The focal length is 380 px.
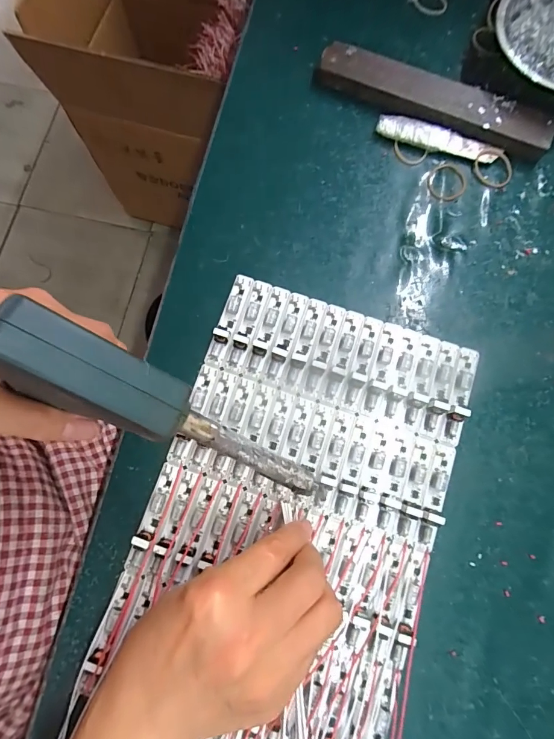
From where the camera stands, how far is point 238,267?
301 mm

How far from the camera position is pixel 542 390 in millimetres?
284

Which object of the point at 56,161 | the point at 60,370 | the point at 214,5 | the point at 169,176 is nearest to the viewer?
the point at 60,370

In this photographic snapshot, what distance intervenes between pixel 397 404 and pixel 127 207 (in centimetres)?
107.6

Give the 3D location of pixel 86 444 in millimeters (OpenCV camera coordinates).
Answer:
(-185, 74, 371)

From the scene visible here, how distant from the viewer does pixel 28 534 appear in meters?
0.294

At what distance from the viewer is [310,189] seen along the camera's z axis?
31.6 cm

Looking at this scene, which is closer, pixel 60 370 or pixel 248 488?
pixel 60 370

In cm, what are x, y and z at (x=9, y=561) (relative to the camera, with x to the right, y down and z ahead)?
(-19.6, 14.1, 27.6)

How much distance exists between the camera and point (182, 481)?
265 mm

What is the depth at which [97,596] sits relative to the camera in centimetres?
25.0

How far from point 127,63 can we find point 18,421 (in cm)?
66.7

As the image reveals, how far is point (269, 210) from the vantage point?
0.313 m

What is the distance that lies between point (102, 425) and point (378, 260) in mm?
294

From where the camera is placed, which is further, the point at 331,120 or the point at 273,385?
the point at 331,120

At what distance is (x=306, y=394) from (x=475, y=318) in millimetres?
143

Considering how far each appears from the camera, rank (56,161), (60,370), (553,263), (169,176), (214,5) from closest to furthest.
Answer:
(60,370), (553,263), (214,5), (169,176), (56,161)

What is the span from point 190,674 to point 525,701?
22.6 centimetres

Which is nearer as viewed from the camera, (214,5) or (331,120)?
(331,120)

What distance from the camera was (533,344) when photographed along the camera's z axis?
292mm

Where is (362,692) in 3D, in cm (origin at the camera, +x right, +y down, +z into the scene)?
(5.4, 20.5, 23.7)

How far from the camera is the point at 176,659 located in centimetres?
17.0

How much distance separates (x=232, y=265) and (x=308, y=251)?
2.40 inches
